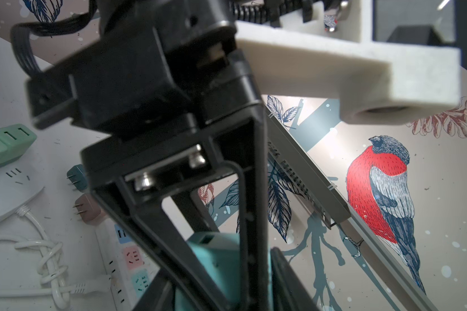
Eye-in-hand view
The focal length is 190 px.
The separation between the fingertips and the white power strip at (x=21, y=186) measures 12.1 inches.
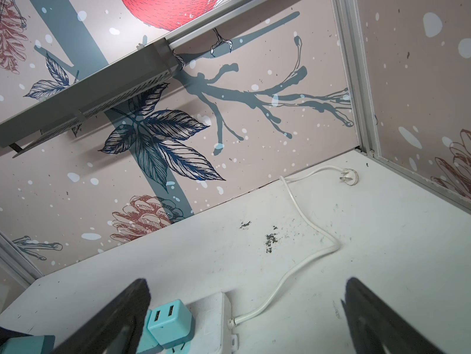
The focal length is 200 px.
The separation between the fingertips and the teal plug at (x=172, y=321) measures 7.9 inches.
